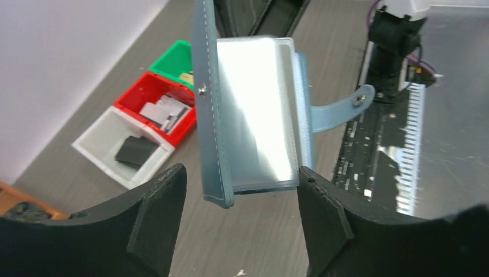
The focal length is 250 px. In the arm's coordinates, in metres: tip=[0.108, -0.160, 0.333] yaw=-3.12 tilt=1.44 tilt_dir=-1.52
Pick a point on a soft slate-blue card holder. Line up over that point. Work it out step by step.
Soft slate-blue card holder: at (259, 119)
Where the gripper would land: (240, 169)
Offset right in the image ≈ 0.014 m
Offset up in the image ≈ 0.026 m
Image right, in the arm's axes = (cos(yaw), sin(yaw)) = (cos(-3.12), sin(-3.12)) = (-1.000, -0.022)
Image up, in the arm's axes = (-sin(yaw), cos(yaw)) = (0.022, -1.000)
Move = offset right × image right + offset up × image up = 0.014 × (-1.000, -0.022) + 0.026 × (0.022, -1.000) = (-0.013, -0.026) m
Goal = tip + move = (0.108, -0.160) + (-0.013, -0.026) = (0.095, -0.186) m
Length of the move = √((-0.013)² + (-0.026)²) = 0.029 m
Already lined up (within 0.02 m)? 0.029 ≥ 0.02, so no
